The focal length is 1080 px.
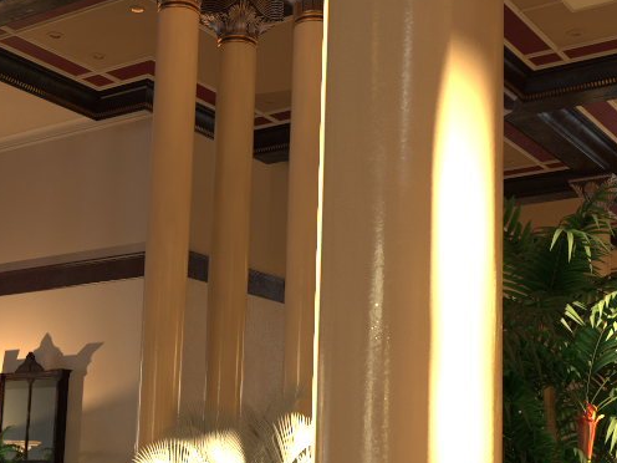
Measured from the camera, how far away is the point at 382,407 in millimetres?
1844

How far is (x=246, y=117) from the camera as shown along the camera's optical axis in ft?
32.0

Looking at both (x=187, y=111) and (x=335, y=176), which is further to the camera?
(x=187, y=111)

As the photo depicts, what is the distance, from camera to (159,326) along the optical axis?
855 cm

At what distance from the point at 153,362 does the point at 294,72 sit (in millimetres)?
2770

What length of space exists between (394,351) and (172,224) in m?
7.01

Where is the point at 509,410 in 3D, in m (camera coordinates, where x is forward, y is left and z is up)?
(2.18, -0.42, -0.36)

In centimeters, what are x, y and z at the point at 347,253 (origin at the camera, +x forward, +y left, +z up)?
(195, -7, -4)

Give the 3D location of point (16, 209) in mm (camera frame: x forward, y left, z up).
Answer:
(15241, 4083, 292)

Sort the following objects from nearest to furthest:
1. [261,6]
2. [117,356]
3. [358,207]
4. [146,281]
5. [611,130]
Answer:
[358,207], [146,281], [261,6], [117,356], [611,130]

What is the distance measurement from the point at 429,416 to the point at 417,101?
1.84 ft

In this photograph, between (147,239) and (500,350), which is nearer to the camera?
(500,350)

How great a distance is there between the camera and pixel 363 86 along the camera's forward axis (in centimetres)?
201

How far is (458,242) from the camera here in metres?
1.92

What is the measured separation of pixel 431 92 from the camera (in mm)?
1971

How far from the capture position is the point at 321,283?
201cm

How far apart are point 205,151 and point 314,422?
486 inches

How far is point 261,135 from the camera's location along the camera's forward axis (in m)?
14.8

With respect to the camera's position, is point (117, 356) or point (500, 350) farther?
point (117, 356)

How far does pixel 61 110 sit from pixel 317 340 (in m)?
13.1

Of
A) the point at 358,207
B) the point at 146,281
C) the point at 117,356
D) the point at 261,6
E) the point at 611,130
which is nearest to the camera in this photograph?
the point at 358,207

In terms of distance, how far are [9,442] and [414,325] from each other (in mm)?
13330

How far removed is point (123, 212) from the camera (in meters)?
14.1
